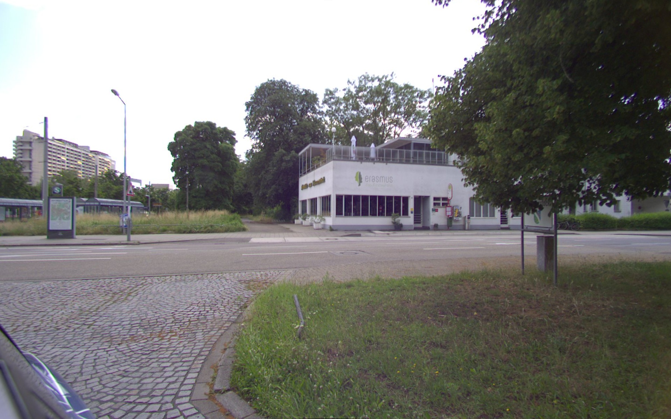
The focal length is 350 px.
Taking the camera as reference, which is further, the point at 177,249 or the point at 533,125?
the point at 177,249

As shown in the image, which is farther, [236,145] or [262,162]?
[236,145]

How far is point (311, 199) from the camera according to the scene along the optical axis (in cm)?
3107

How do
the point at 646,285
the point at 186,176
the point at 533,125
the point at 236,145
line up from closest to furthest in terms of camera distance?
the point at 533,125 → the point at 646,285 → the point at 186,176 → the point at 236,145

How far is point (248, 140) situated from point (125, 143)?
74.3 feet

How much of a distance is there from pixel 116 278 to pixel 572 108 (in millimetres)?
9647

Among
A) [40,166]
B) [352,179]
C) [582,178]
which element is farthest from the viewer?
[40,166]

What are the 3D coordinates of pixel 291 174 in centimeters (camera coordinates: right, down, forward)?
(-449, -381, 4028)

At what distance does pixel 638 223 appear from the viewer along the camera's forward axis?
32.8 meters

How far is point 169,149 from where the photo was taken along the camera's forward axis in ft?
218

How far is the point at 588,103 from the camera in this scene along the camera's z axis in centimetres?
455

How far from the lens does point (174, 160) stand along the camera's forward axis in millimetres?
69071

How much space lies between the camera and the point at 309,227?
100 ft

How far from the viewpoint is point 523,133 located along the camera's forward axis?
4.60m

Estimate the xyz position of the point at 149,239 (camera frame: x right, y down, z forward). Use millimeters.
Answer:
(-11645, 1934, 22382)

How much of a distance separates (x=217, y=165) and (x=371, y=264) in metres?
62.2

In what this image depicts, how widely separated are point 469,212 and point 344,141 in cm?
2263

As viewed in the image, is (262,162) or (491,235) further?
(262,162)

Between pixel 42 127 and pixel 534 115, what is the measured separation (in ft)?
119

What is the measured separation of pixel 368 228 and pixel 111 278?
18633 millimetres

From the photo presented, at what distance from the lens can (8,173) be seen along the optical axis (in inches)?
2931

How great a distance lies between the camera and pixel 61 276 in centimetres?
880

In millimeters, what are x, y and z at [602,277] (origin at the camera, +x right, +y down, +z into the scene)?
(5545, 1363, 7097)
